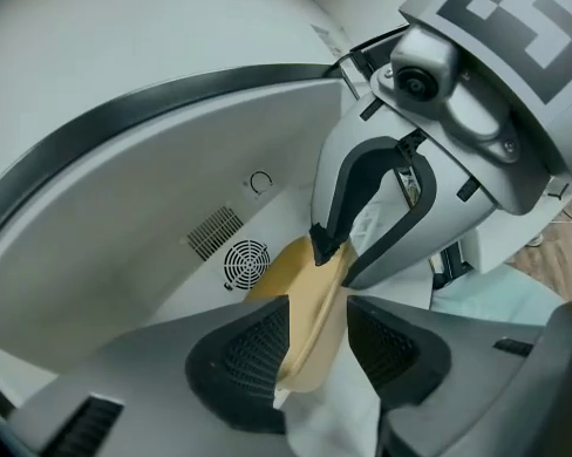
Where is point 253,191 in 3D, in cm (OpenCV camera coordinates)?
(-6.0, -6.7, 32.2)

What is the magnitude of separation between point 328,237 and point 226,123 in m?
0.107

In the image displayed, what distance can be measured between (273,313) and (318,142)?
0.252 metres

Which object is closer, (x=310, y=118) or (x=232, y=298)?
(x=310, y=118)

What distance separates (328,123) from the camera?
0.717ft

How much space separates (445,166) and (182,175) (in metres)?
0.182

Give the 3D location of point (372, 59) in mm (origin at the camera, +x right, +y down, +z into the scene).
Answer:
(93, -199, 135)

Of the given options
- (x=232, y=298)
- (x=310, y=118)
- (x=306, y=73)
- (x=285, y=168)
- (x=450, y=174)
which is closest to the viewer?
(x=450, y=174)

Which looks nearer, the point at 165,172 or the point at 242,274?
the point at 165,172

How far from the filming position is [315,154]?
27.1 cm

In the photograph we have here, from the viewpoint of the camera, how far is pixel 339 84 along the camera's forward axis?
17.0 centimetres

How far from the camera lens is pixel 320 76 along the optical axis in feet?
0.479

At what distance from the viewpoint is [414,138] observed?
80mm

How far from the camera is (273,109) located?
0.442 ft

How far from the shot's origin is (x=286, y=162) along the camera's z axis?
32.4 cm

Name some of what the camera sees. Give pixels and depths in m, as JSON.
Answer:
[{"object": "fan grille", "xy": [247, 259], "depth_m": 0.295}]

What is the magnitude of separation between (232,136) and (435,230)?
163 mm

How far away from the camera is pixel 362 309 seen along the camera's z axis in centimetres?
6.3
